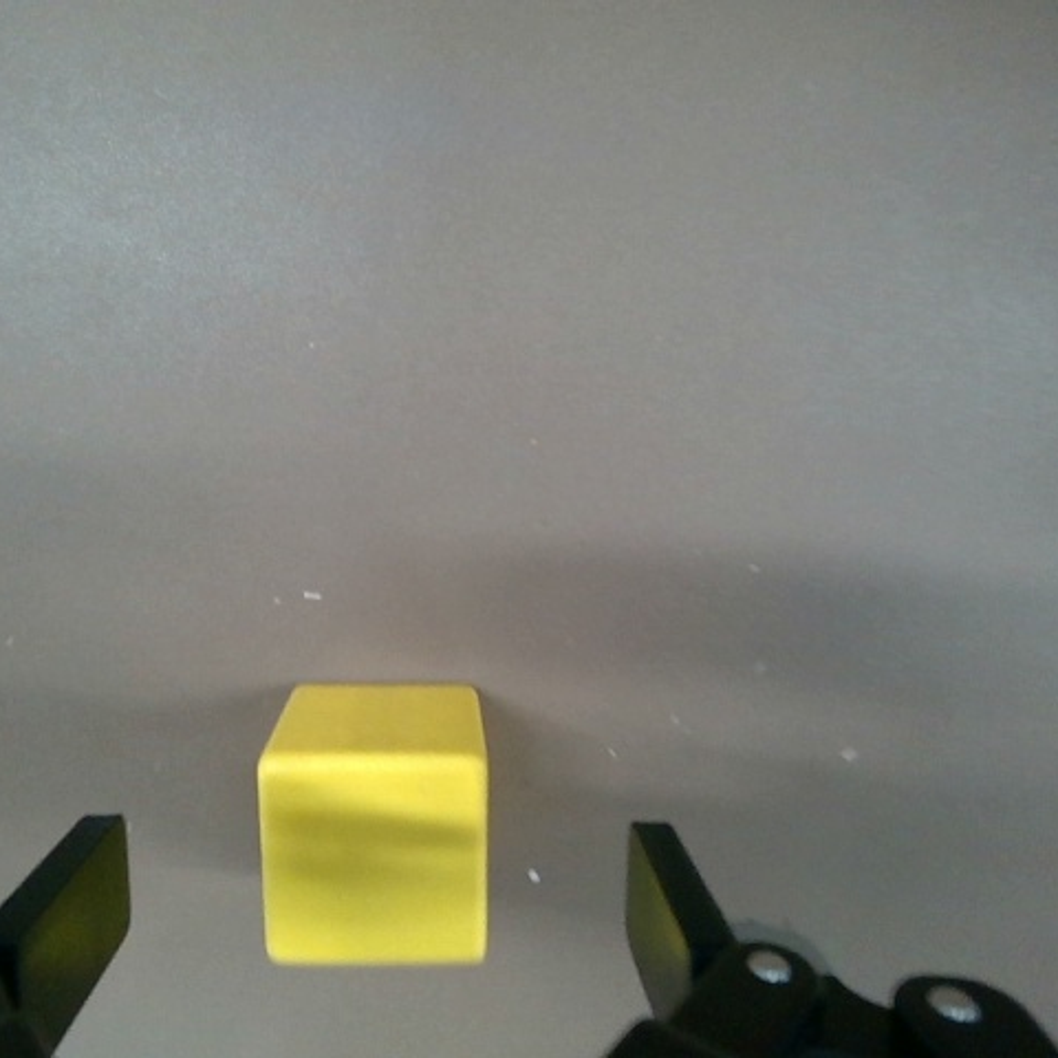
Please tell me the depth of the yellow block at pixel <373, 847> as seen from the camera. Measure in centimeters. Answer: 19 centimetres
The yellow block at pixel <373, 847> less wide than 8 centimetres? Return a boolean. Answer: True
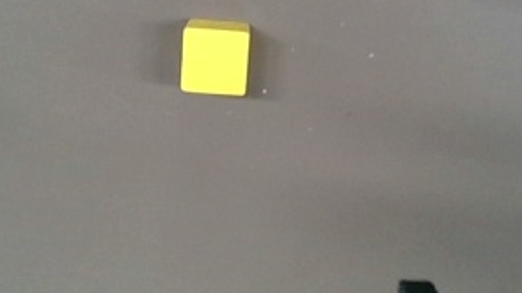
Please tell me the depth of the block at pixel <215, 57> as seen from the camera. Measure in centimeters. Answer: 52 centimetres
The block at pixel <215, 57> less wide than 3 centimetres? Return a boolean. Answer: False
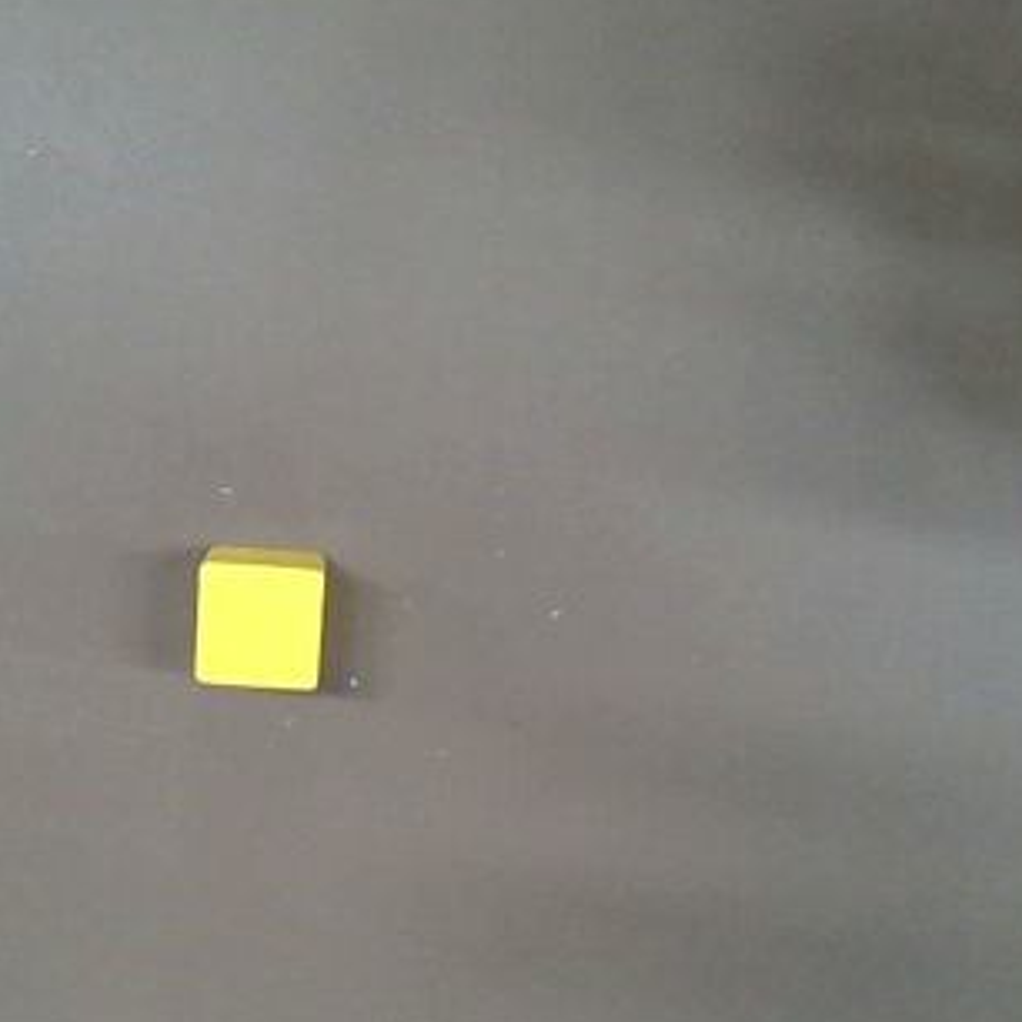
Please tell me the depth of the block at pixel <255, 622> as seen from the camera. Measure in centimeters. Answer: 52 centimetres
